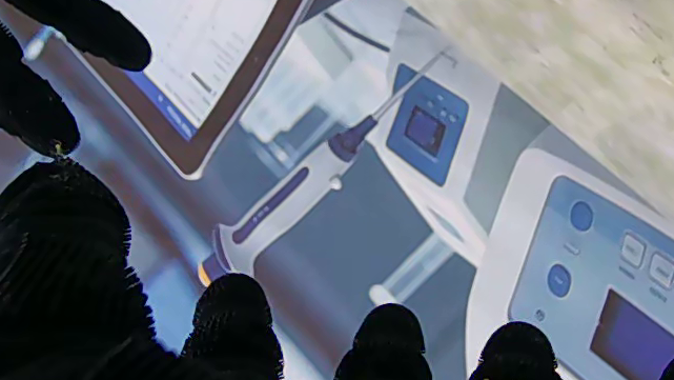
lens-to-spot at (401,248) distance (centimeters):
63.2
the spot at (161,25) vs the spot at (88,236) depth delta (centimeters):
72.6
viewer distance to the spot at (478,311) (centimeters):
59.6
